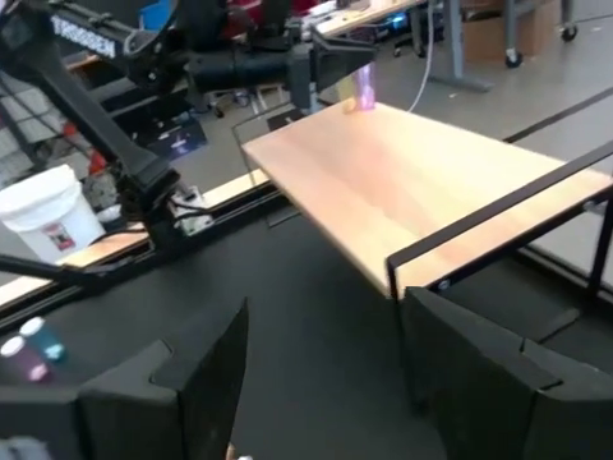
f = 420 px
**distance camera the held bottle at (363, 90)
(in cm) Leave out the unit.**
56.9

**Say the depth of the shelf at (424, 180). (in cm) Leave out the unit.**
39.2

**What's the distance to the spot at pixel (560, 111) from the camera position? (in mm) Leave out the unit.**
2465

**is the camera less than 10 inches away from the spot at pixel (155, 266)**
No

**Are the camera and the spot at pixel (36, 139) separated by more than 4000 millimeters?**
No

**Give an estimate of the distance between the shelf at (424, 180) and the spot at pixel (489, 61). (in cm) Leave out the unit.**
356.7

